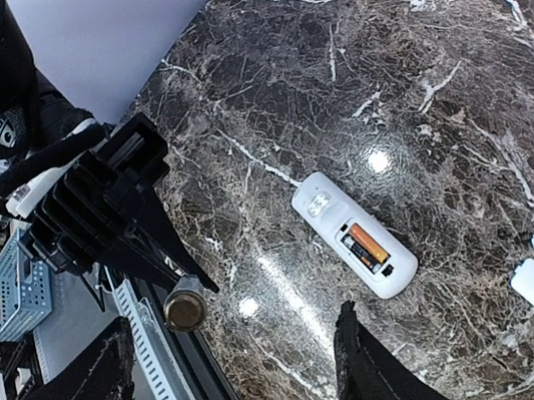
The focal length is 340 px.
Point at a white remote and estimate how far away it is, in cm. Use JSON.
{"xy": [380, 260], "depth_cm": 25.9}
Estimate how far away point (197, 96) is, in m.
0.524
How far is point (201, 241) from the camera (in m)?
0.422
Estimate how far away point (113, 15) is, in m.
0.580
